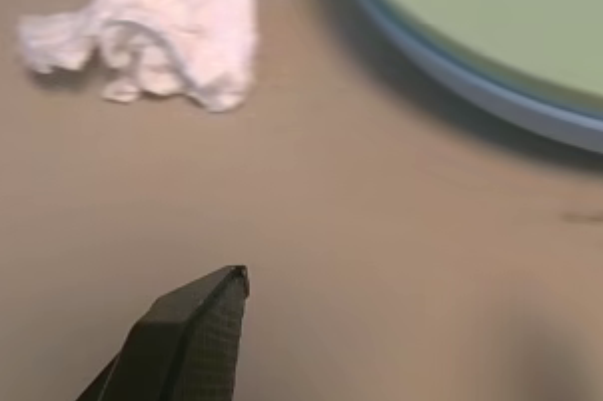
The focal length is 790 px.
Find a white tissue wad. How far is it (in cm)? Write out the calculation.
Position in the image: (168, 22)
Edges: (18, 30), (256, 30)
Span in pixels = 256 - 18 = 238 px
True span ≈ 6.8 cm
Distance from the camera = focal length × true span / span in pixels = 790 × 6.8 / 238 = 22.6 cm
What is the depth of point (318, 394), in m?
0.17
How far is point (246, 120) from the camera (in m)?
0.22
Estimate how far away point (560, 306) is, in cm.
18.4
